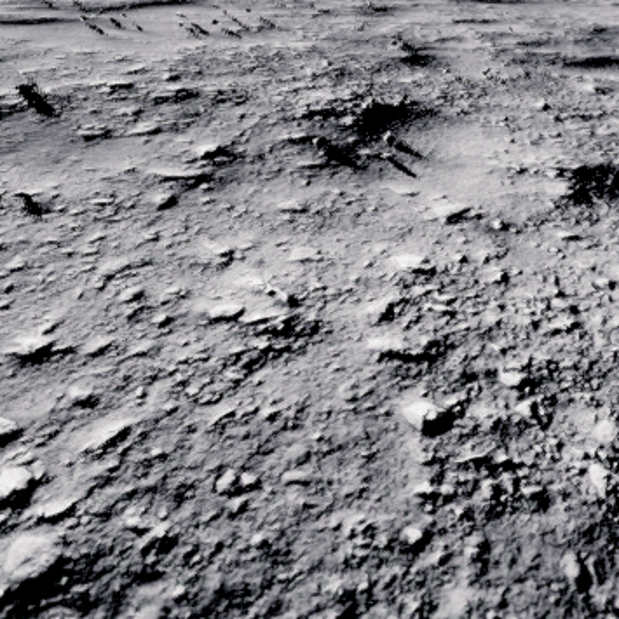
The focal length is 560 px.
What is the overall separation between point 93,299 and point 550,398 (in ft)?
3.25

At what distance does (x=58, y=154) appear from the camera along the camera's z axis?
2.02 metres

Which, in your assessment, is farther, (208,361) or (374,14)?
(374,14)

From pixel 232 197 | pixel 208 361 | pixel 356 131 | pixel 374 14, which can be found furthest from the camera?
pixel 374 14

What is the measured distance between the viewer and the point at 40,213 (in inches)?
64.1

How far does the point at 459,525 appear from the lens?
82cm

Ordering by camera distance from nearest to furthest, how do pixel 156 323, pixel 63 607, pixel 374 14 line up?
1. pixel 63 607
2. pixel 156 323
3. pixel 374 14

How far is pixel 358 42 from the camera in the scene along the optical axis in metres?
4.00

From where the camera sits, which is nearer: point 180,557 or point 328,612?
point 328,612

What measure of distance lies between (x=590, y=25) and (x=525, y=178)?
15.5ft

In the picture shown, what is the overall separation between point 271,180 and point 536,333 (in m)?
1.04

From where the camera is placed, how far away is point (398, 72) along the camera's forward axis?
10.7 ft

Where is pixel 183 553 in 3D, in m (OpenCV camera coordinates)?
(-0.17, 0.34, 0.78)

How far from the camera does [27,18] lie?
4212 mm

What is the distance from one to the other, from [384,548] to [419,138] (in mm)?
1878

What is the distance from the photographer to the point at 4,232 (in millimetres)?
1525

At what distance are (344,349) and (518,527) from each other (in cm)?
47

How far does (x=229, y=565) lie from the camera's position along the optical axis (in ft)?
2.51

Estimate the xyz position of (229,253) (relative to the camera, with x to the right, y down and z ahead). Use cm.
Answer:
(-21, -15, 147)

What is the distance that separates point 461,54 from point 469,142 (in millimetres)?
1871

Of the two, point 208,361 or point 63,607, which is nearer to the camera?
point 63,607

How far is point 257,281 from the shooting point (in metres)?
1.36

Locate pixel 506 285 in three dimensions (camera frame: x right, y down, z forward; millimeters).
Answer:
(489, -62, 1378)
